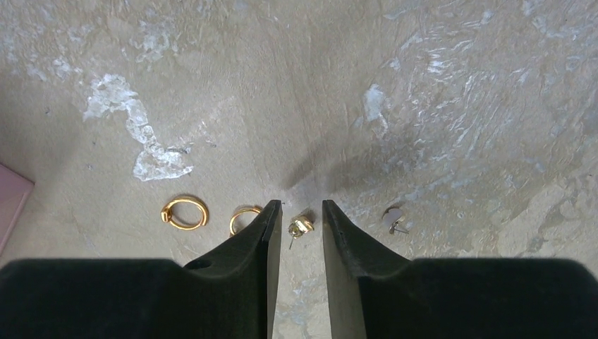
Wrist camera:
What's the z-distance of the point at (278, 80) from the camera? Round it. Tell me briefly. Close to 14 cm.
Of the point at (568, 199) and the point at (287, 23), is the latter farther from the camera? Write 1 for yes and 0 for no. 0
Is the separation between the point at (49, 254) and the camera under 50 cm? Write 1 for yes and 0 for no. 1
